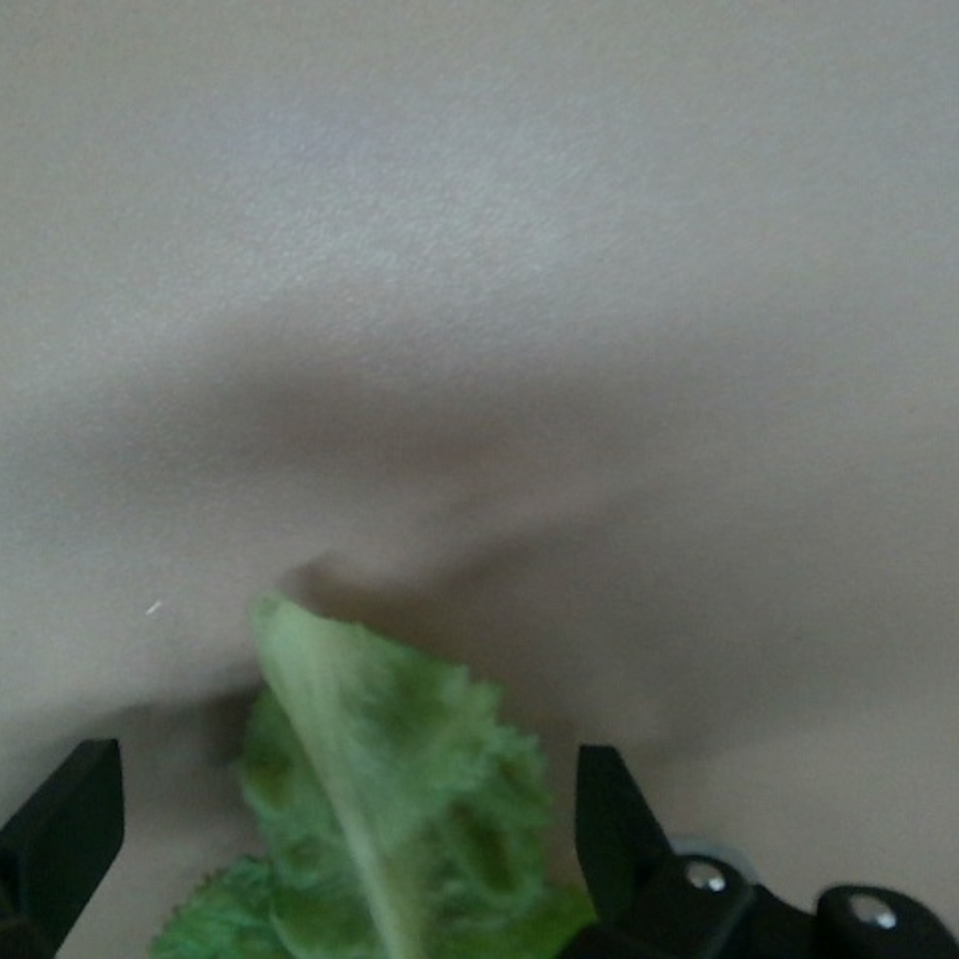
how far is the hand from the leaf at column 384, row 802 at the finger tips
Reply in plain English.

Distance is 1.8 cm.

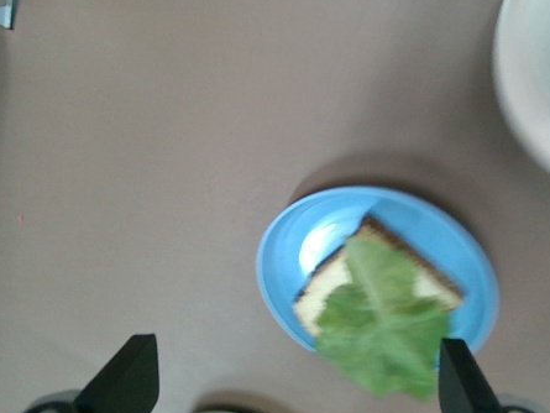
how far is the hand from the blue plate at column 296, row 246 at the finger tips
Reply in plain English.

Distance is 25.2 cm.

